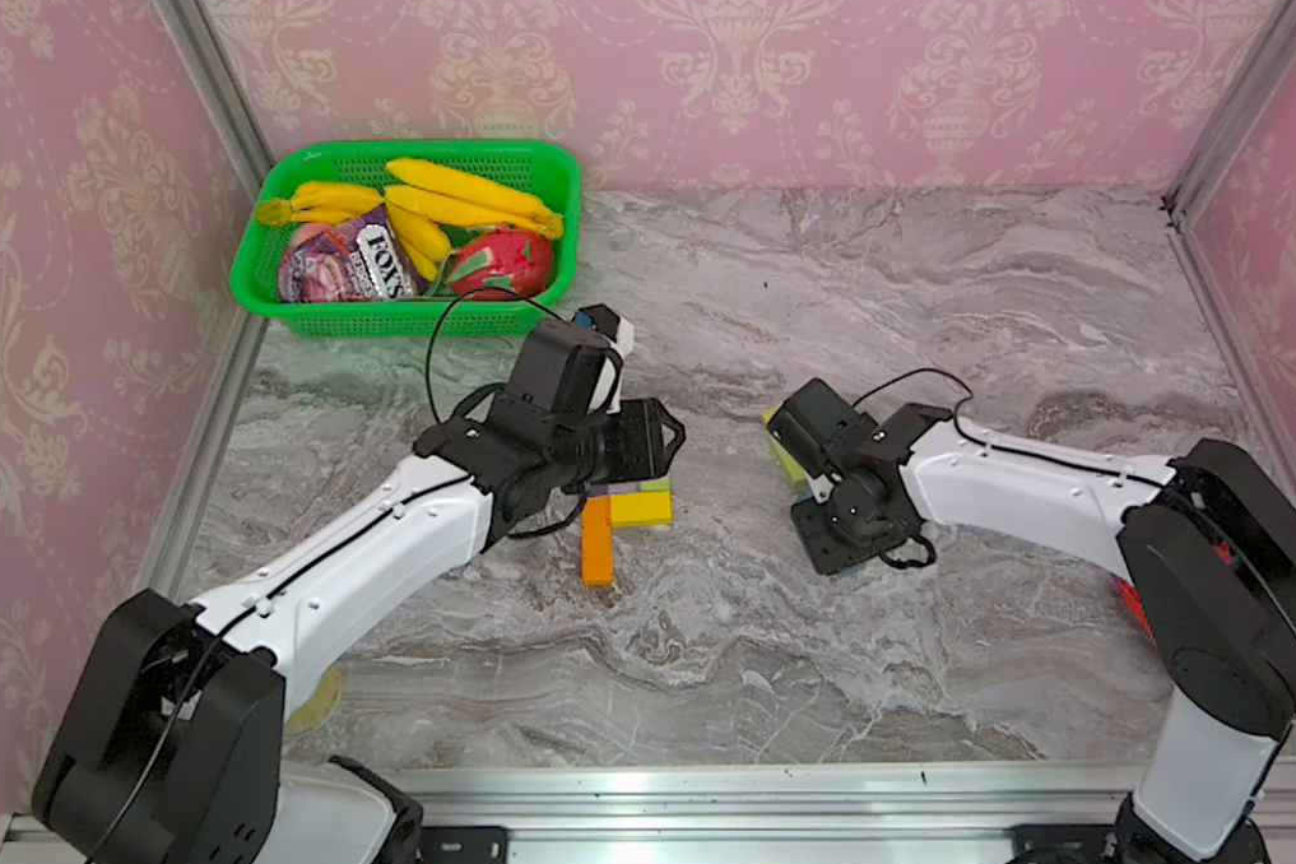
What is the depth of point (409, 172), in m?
1.099
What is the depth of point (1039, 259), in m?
1.173
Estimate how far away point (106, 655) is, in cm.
44.3
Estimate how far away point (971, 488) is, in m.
0.613
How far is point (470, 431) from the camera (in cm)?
63.8
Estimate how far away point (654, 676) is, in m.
0.860
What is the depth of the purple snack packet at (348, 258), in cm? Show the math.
Actual size: about 13.9 cm
Edge pixels: (284, 267), (411, 249)
Apparent size = sqrt((411 - 284)^2 + (267 - 249)^2) = 128 px
Focal length: about 950 px
Depth = focal length * actual size / apparent size = 950 * 13.9 / 128 = 103.2 cm
